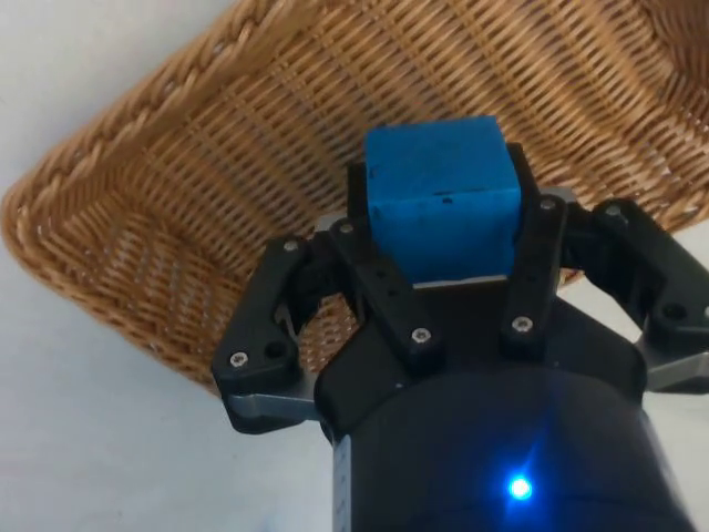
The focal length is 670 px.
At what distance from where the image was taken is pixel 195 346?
34.4cm

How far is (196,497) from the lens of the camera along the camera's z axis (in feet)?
1.823

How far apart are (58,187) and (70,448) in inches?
11.73

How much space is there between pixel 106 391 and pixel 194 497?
147mm

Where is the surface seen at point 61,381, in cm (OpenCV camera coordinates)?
(-19.4, 6.8, 44.7)

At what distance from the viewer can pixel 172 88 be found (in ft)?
0.802

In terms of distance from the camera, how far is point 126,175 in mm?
321

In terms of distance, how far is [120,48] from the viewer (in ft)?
0.959

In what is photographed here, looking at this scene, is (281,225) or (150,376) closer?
(281,225)

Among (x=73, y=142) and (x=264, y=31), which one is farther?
(x=73, y=142)

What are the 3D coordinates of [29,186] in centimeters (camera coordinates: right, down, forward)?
(-12.8, -3.6, 26.7)

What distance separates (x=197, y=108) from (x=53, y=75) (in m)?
0.065

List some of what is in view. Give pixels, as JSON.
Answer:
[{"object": "cube", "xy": [444, 198]}]

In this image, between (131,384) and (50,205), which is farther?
(131,384)

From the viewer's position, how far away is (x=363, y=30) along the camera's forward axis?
0.925 feet

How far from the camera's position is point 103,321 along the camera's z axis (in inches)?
12.47

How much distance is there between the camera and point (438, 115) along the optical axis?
31.0cm

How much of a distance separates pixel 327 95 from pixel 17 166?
158 mm
